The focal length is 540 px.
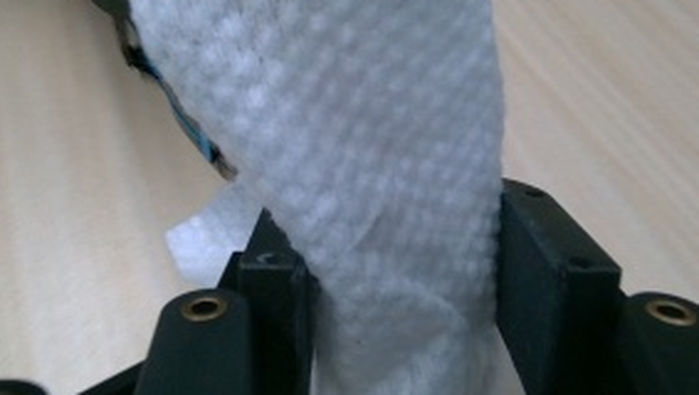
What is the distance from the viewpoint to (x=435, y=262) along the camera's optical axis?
0.082 metres

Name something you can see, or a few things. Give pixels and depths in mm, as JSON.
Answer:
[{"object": "folded white paper tissue", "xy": [359, 132], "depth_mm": 72}]

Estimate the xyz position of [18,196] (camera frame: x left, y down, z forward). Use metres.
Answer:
(0.105, 0.000, 0.169)

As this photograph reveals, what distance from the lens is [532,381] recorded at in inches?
3.01

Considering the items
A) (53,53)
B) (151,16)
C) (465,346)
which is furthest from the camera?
(53,53)

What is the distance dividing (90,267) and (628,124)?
179mm

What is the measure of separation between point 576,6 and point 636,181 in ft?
0.277

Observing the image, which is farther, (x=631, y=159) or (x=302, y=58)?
(x=631, y=159)

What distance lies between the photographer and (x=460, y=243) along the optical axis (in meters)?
0.084

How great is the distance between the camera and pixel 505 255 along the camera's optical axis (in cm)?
8.6

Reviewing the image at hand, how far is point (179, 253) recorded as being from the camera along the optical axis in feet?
0.496

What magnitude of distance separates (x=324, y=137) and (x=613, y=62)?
0.169m

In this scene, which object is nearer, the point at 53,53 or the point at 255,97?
the point at 255,97

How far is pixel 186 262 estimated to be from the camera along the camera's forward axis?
14.8 centimetres

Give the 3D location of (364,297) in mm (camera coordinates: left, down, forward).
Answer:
(-2, 14, 76)

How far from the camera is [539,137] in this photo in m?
0.180

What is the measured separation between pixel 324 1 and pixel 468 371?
0.062 metres

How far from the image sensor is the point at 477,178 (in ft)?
0.273
